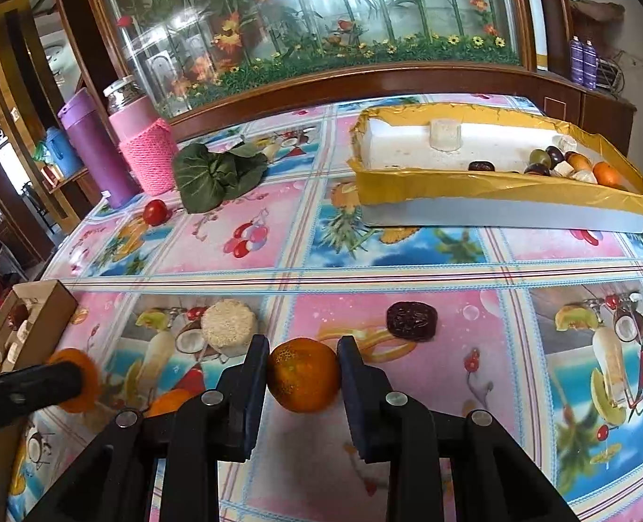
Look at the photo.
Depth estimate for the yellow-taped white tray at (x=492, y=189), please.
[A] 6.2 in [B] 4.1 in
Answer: A
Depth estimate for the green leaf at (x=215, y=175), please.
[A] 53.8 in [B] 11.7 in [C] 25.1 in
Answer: B
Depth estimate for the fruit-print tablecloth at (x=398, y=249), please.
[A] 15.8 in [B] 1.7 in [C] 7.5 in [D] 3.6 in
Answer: C
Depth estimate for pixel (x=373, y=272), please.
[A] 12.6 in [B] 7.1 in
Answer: B
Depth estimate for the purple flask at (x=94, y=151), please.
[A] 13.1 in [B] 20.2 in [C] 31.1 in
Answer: A
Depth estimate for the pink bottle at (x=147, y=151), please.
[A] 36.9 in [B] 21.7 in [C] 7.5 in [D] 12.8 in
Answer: D
